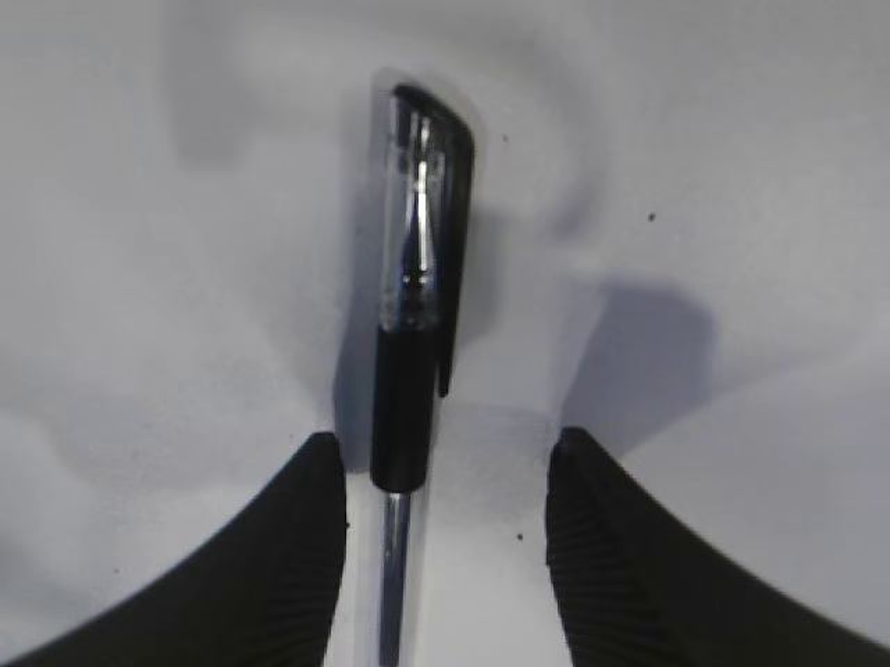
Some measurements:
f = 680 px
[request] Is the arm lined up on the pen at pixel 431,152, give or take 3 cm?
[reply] nope
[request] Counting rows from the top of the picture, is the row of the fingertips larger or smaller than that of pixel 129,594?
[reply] smaller
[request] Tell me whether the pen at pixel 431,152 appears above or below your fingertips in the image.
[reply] above
